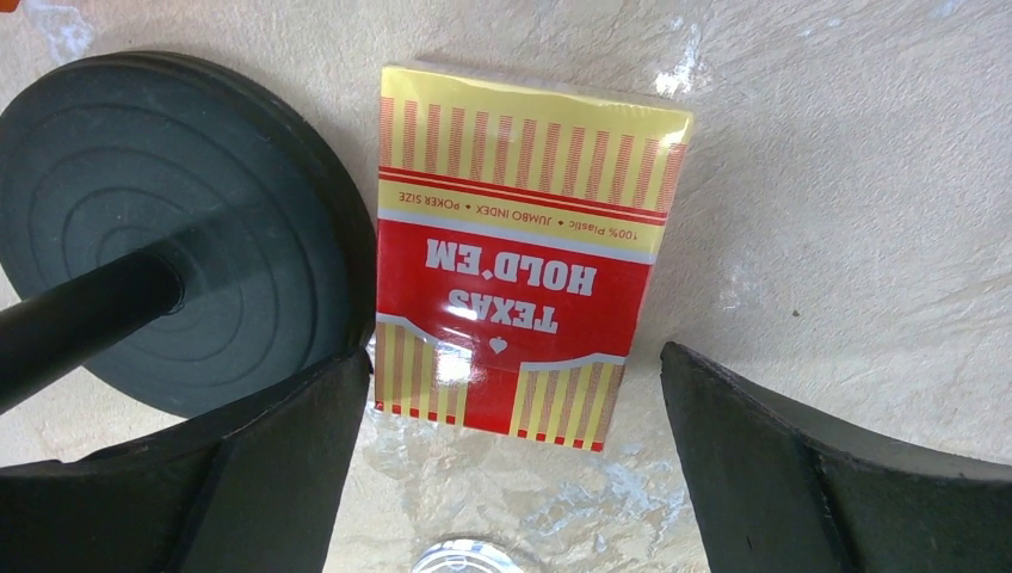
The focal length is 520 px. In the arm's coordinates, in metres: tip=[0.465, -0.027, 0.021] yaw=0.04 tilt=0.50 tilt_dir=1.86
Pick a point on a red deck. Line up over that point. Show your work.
Red deck: at (519, 245)
Going straight down, the gripper lands at: (509, 385)
Gap right in the image ~ 0.004 m
Gap up in the image ~ 0.045 m
Image right, in the arm's axes = (cos(yaw), sin(yaw)) = (cos(0.04), sin(0.04)) = (0.999, 0.040)
Image up, in the arm's axes = (-sin(yaw), cos(yaw)) = (-0.040, 0.999)
Move = gap right * image right + gap up * image up = 0.004 * (0.999, 0.040) + 0.045 * (-0.040, 0.999) = (0.002, 0.045) m
Target = tip + move = (0.465, -0.027) + (0.002, 0.045) = (0.467, 0.018) m
Distance to move = sqrt(0.002**2 + 0.045**2) = 0.045 m
Lined up before the move (within 0.02 m)? 0.045 >= 0.02, so no
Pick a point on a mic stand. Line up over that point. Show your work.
Mic stand: at (179, 227)
Going straight down, the gripper lands at: (509, 385)
Gap right in the image ~ -0.085 m
Gap up in the image ~ 0.045 m
Image right, in the arm's axes = (cos(yaw), sin(yaw)) = (cos(0.04), sin(0.04)) = (0.999, 0.040)
Image up, in the arm's axes = (-sin(yaw), cos(yaw)) = (-0.040, 0.999)
Move = gap right * image right + gap up * image up = -0.085 * (0.999, 0.040) + 0.045 * (-0.040, 0.999) = (-0.087, 0.042) m
Target = tip + move = (0.465, -0.027) + (-0.087, 0.042) = (0.378, 0.015) m
Distance to move = sqrt((-0.087)**2 + 0.042**2) = 0.097 m
Lined up before the move (within 0.02 m)? 0.097 >= 0.02, so no
